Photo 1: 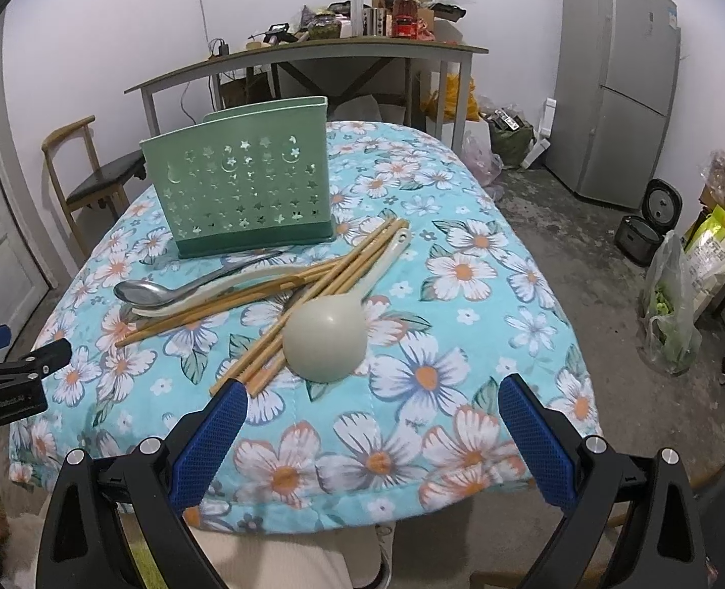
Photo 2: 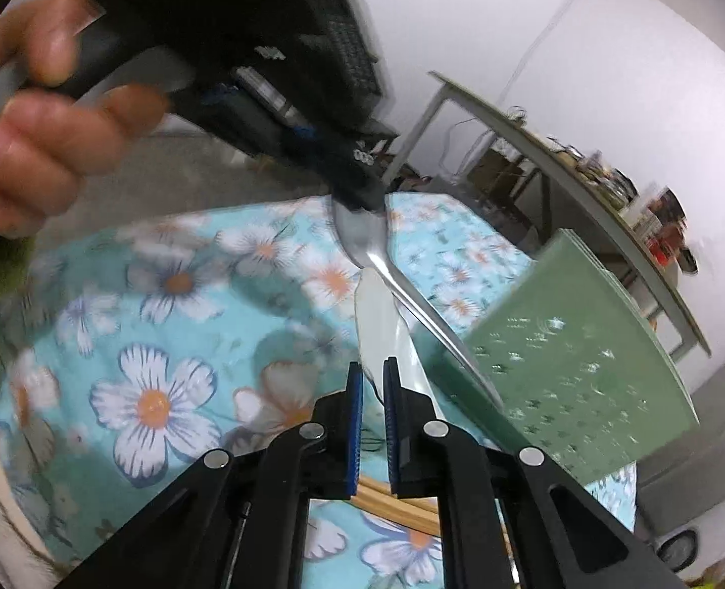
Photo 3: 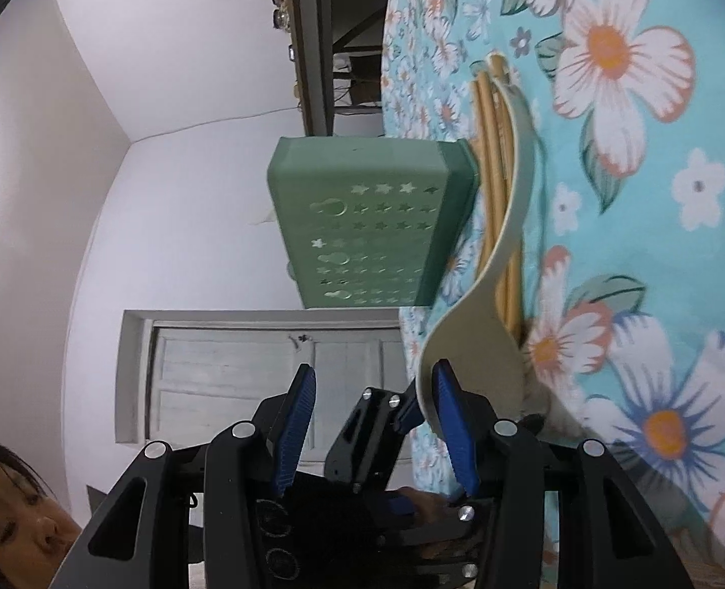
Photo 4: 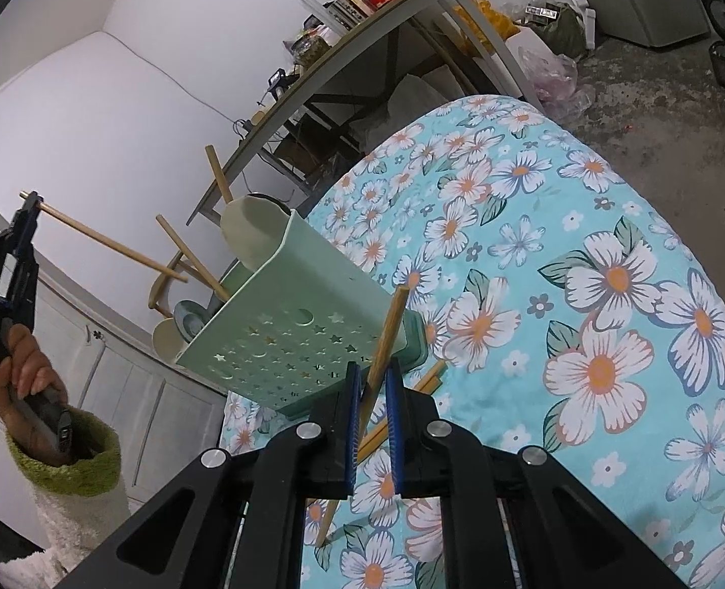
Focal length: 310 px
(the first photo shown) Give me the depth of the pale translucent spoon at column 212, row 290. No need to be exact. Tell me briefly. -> Roughly 0.24 metres from the viewpoint.
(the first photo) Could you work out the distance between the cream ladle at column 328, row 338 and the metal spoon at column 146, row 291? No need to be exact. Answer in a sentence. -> That's roughly 0.19 metres.
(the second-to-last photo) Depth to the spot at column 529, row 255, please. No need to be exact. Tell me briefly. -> 0.13 metres from the camera.
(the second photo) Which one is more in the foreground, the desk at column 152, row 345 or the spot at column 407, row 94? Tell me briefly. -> The desk at column 152, row 345, it seems.
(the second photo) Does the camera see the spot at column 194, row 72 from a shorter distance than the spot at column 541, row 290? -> yes
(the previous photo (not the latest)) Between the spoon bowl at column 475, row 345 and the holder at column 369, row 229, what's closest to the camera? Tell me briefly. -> Should be the spoon bowl.
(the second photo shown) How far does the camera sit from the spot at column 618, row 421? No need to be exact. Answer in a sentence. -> That's 0.16 metres.
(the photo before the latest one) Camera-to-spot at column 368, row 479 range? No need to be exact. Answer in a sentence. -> The camera is 0.17 metres from the spot at column 368, row 479.
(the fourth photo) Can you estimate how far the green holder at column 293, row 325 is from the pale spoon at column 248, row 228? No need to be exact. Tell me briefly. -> approx 0.08 metres
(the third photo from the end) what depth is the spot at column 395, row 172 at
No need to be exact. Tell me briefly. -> Somewhere near 1.10 metres.
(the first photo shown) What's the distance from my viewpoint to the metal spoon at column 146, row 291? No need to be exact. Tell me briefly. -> 0.24 metres, roughly.
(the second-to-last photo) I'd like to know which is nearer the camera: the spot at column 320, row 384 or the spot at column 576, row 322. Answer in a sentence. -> It looks like the spot at column 576, row 322 is nearer.
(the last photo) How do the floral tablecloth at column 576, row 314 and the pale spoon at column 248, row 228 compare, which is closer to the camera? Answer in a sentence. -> The closer one is the floral tablecloth.
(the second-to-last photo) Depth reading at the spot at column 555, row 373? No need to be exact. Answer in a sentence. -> The spot at column 555, row 373 sits about 0.10 metres away.
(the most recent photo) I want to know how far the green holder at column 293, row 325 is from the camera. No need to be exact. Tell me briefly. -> 0.21 metres from the camera.
